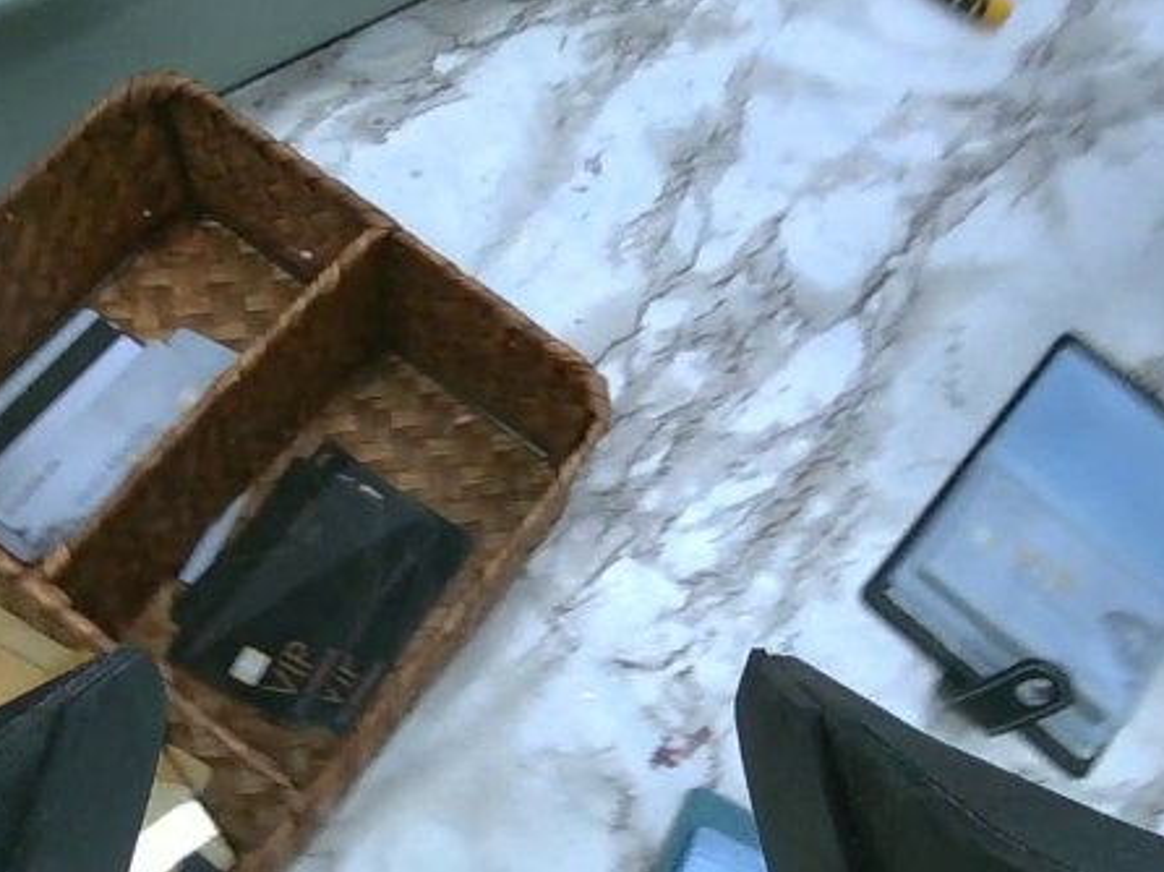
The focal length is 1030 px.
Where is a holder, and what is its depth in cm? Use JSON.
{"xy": [1073, 552], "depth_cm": 38.8}
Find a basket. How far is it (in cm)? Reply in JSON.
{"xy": [538, 382], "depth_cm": 33.6}
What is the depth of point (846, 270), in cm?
42.9
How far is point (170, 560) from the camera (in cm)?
34.7
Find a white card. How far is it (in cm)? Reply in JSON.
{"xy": [90, 424], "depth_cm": 36.5}
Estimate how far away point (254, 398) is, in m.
0.322
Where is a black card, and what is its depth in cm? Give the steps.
Pixel: (317, 596)
Edges: (240, 700), (388, 482)
Size in the image = √((388 - 240)² + (700 - 482)²) = 263 px
Actual size ≈ 9.3 cm
Distance = focal length · actual size / size in the image = 1030 · 9.3 / 263 = 36.4 cm
